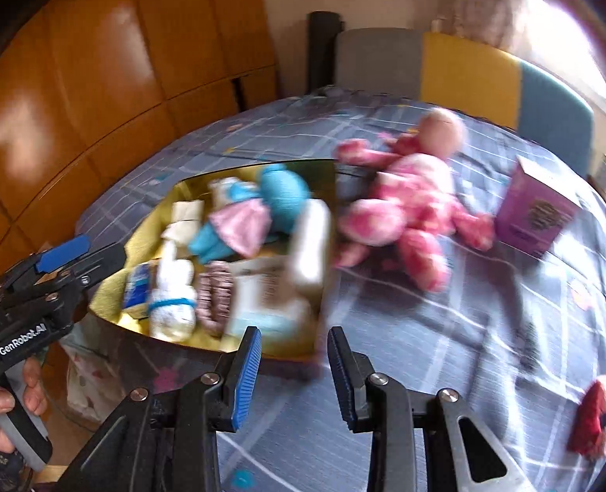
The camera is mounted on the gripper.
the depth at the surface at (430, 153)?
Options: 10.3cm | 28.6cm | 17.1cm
28.6cm
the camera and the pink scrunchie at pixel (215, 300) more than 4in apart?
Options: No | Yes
Yes
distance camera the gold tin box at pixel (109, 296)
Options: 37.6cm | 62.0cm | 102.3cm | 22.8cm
22.8cm
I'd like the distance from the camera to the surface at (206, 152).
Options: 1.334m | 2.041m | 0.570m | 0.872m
0.570m
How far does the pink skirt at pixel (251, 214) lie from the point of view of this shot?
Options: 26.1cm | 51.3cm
26.1cm
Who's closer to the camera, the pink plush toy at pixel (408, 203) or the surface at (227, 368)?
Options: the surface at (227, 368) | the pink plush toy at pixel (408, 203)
the surface at (227, 368)
